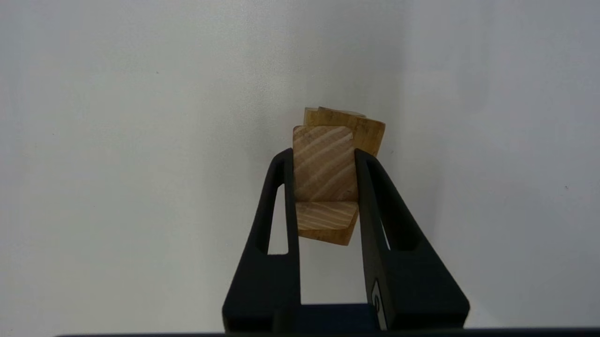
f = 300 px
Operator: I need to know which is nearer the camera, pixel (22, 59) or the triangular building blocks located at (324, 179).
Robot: The triangular building blocks located at (324, 179).
